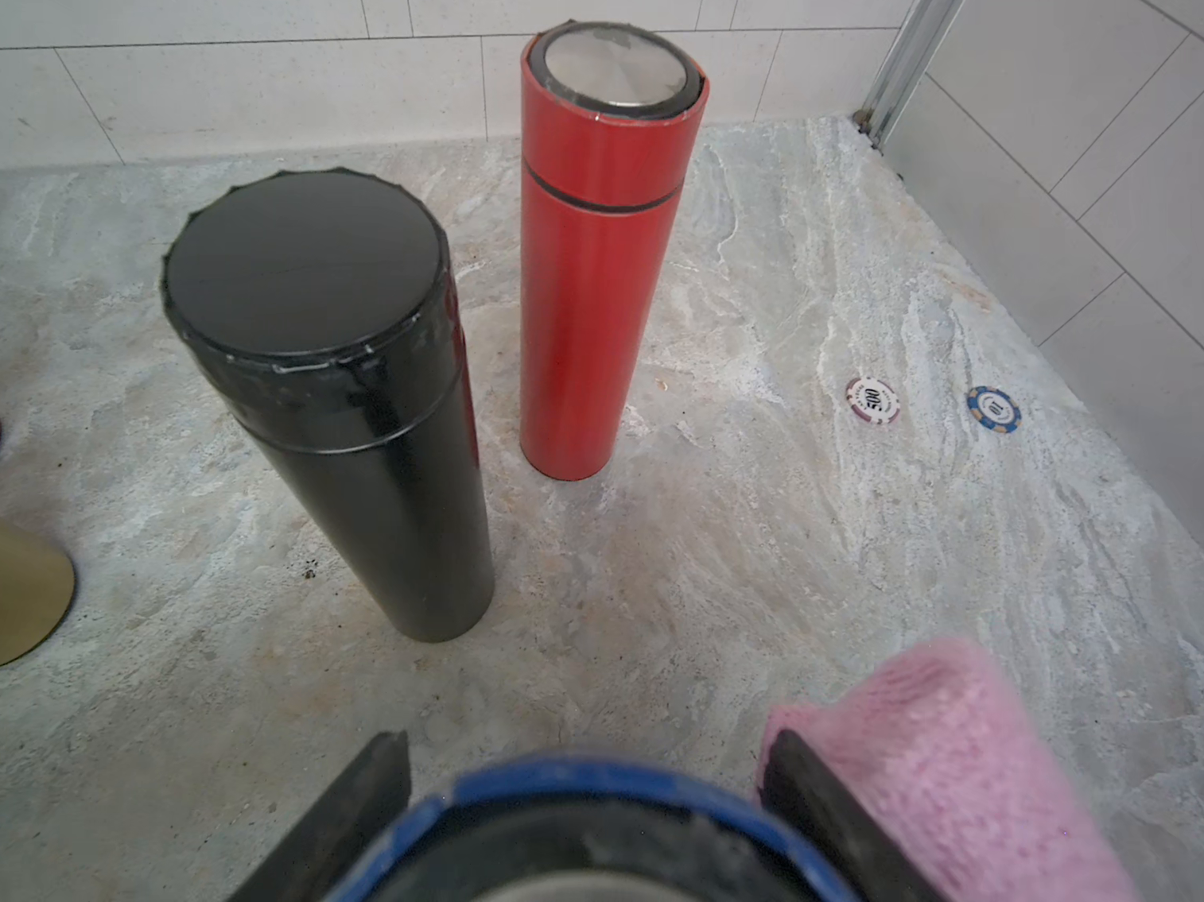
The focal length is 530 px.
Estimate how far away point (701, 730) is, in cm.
28.4
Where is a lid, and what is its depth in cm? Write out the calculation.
Pixel: (615, 69)
Edge pixels: (535, 44), (699, 94)
Apparent size = sqrt((699 - 535)^2 + (94 - 44)^2) = 171 px
Physical size ≈ 5.8 cm
Distance = focal length * physical size / apparent size = 530 * 5.8 / 171 = 18.0 cm
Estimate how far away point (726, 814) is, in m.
0.07
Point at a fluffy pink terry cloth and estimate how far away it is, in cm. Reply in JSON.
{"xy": [927, 741], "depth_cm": 10.1}
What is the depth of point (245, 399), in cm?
11.7
